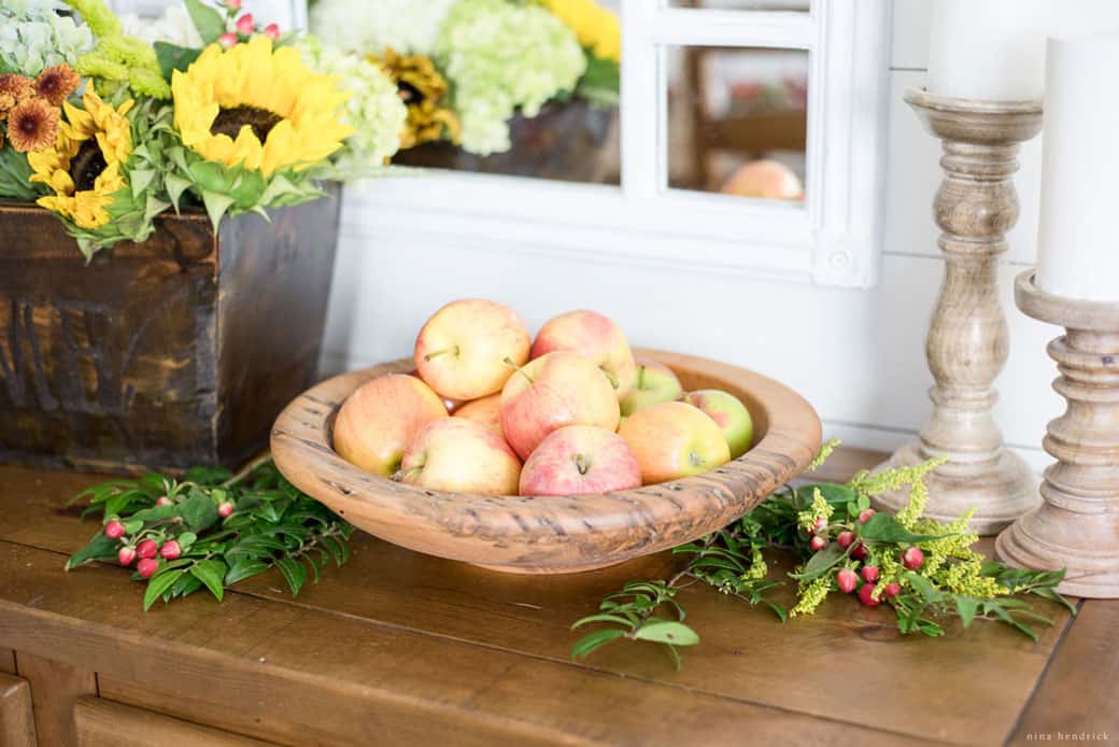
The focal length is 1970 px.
(1) What depth does the camera see the apple located at (580,464) at (m)? Return JSON.
Solution: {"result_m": 1.29}
(2) What depth does the camera see pixel (363,494) at (m)? Return JSON.
Solution: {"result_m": 1.27}
(3) What depth does the camera see the bowl of apples located at (540,442) at (m)? Return JSON.
Solution: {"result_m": 1.34}
(4) What depth does the camera see the greenery sprig located at (836,562) at (m)? Return JSON.
Solution: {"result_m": 1.32}
(5) What depth does the camera see the wooden bowl located at (550,516) at (m)? Return JSON.
Solution: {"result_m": 1.24}
(6) What depth does the camera see the red and yellow apple located at (459,460) at (m)? Return JSON.
Solution: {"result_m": 1.31}
(7) Report the depth value at the wooden candlestick located at (969,314). Measure in m. Return JSON.
Solution: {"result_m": 1.39}
(8) Need to know the nearer one: pixel (544,150) or pixel (283,531). Return JSON.
Solution: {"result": "pixel (283,531)"}
